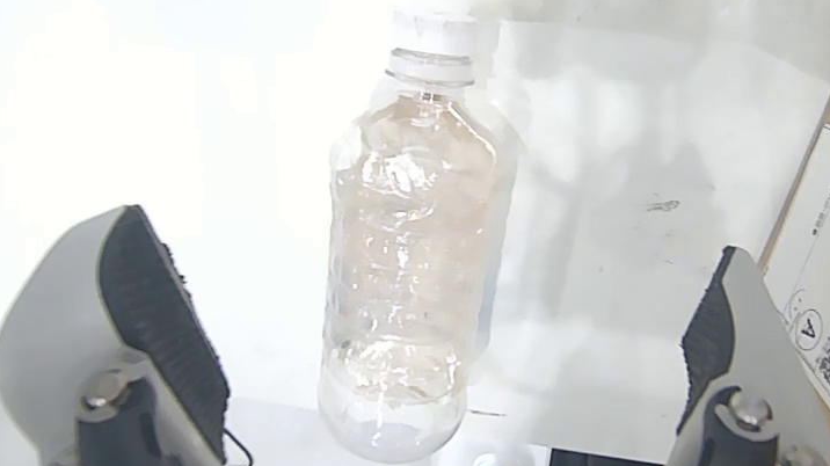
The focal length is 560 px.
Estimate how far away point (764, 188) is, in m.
0.228
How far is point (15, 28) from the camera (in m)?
0.239
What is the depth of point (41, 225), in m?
0.283
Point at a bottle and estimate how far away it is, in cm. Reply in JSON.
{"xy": [417, 166], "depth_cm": 18.7}
